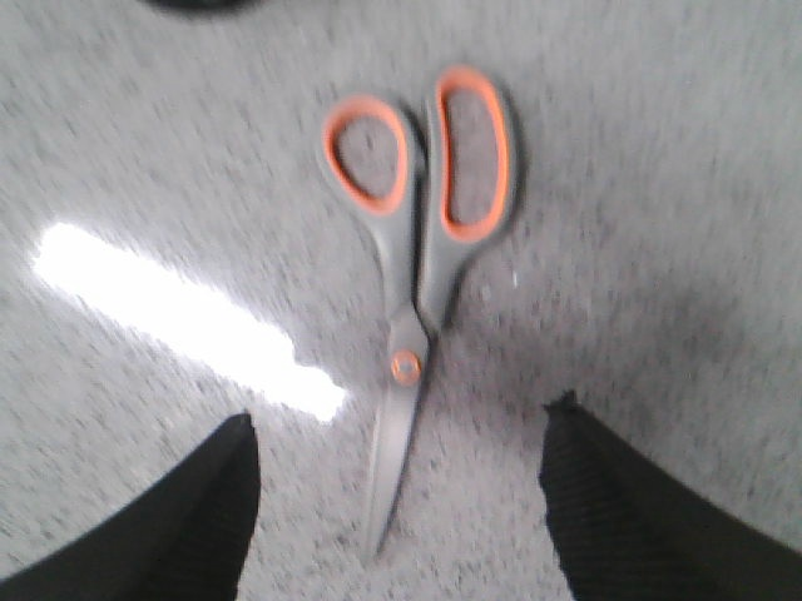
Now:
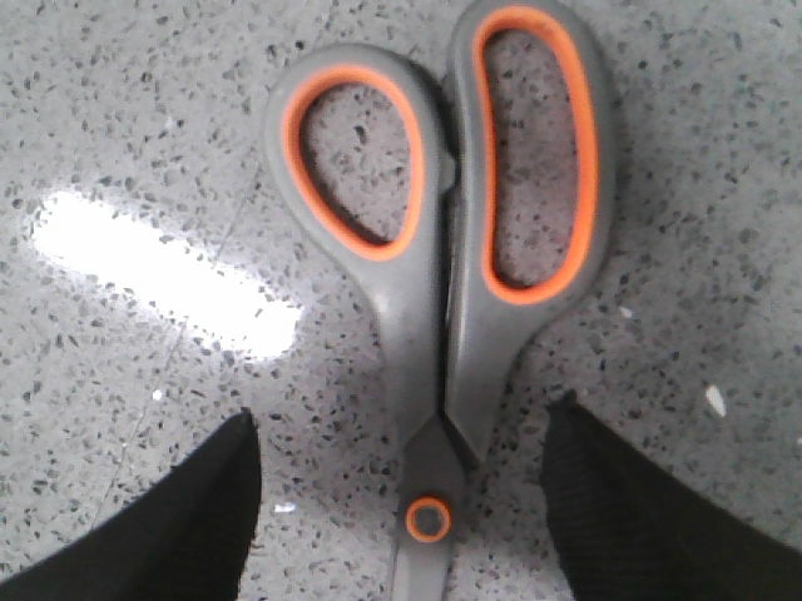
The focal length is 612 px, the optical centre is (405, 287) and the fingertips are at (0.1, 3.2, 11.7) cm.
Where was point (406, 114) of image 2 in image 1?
[397, 131]
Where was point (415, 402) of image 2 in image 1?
[398, 296]
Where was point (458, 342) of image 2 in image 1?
[425, 263]
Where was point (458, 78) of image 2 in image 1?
[427, 111]
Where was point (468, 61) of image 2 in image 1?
[434, 101]
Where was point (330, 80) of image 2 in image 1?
[353, 113]
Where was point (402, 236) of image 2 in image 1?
[392, 197]
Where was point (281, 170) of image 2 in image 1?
[322, 160]
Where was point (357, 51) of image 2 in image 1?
[369, 97]
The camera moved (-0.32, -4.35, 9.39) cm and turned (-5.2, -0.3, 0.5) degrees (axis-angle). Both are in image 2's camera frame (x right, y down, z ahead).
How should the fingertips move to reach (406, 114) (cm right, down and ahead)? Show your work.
Same point in image 1: (397, 131)
Lens distortion: small
Corrected for the turn = (397, 131) rotated by (5.2, 0.3, -0.5) degrees = (398, 70)
Shift in y = 70 - 114 = -44 px
Pixels from centre = 70 - 287 = -217 px
Depth = (focal length × move down - pixels from centre × move ahead) / shift = (612 × (-4.35) - (-217) × 9.39) / (-44) = (-2662.2 - (-2037.63)) / (-44) = -624.57 / (-44) = 14.2 cm
Right of the camera = (x - centre x) × depth / focal length = (406 - 405) × 14.2 / 612 = 0.0 cm
Down from the camera = (y - centre y) × depth / focal length = (114 - 287) × 14.2 / 612 = -4.0 cm
From the fingertips = (right, down, depth) - fingertips = (0.0, -4.0, 14.2) - (0.1, 3.2, 11.7) = (-0.1, -7.2, 2.5) cm
Would the fingertips close on that exact spot? no
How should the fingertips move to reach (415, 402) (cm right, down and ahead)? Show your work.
Same point in image 1: (398, 296)
Lens distortion: small
Corrected for the turn = (398, 296) rotated by (5.2, 0.3, -0.5) degrees = (401, 240)
Shift in y = 240 - 402 = -162 px
Pixels from centre = 240 - 287 = -47 px
Depth = (focal length × move down - pixels from centre × move ahead) / shift = (612 × (-4.35) - (-47) × 9.39) / (-162) = (-2662.2 - (-441.33)) / (-162) = -2220.87 / (-162) = 13.7 cm
Right of the camera = (x - centre x) × depth / focal length = (415 - 405) × 13.7 / 612 = 0.2 cm
Down from the camera = (y - centre y) × depth / focal length = (402 - 287) × 13.7 / 612 = 2.6 cm
From the fingertips = (right, down, depth) - fingertips = (0.2, 2.6, 13.7) - (0.1, 3.2, 11.7) = (0.1, -0.6, 2.0) cm
Would the fingertips close on that exact spot? no
